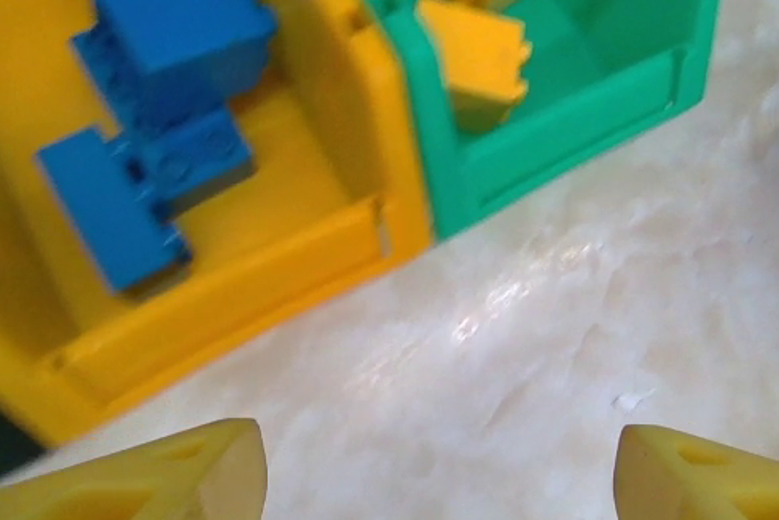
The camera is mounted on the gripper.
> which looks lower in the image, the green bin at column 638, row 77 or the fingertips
the fingertips
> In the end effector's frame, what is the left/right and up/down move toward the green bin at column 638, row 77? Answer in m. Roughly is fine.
0.07 to the right / 0.02 up
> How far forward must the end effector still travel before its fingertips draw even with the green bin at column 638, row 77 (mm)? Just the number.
150
